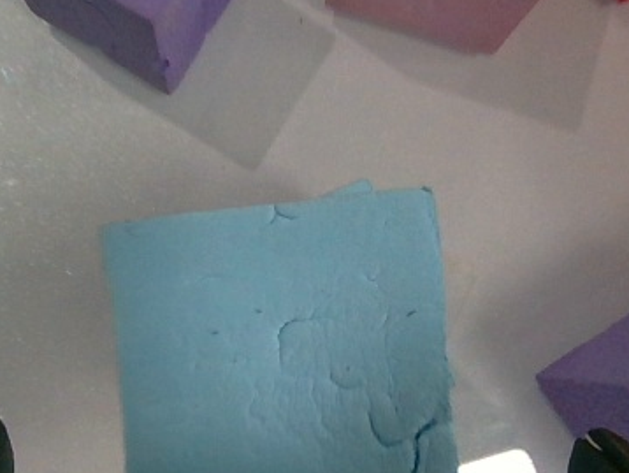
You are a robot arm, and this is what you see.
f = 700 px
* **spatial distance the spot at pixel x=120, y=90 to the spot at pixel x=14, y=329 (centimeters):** 9.4
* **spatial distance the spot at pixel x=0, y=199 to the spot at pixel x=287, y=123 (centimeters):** 10.6
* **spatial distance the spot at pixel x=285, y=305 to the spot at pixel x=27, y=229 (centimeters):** 15.0
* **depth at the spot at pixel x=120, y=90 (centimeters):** 25.3
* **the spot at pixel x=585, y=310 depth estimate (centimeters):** 25.6
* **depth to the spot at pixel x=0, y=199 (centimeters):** 24.1
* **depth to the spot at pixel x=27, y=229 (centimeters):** 24.0
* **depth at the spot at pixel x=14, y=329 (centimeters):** 23.4
